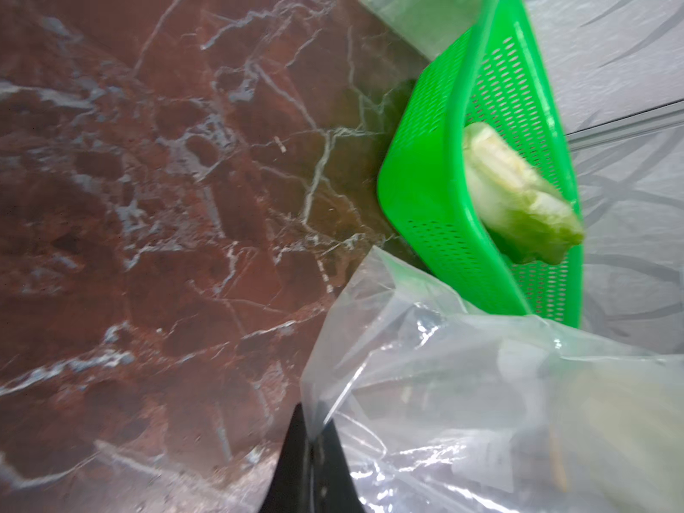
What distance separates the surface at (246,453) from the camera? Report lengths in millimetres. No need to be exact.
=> 182mm
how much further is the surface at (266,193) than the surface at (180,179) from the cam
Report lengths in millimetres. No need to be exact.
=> 40mm
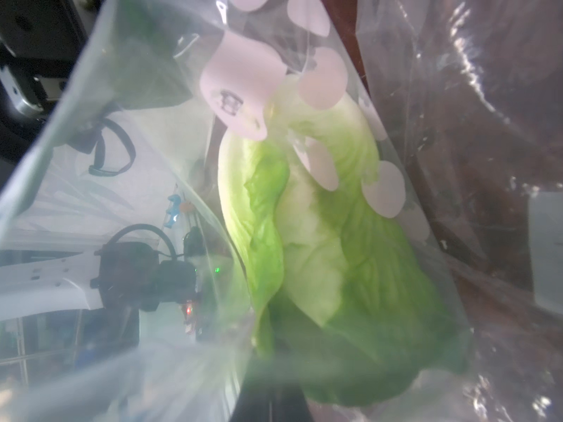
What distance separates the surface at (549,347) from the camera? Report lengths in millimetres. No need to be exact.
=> 109mm
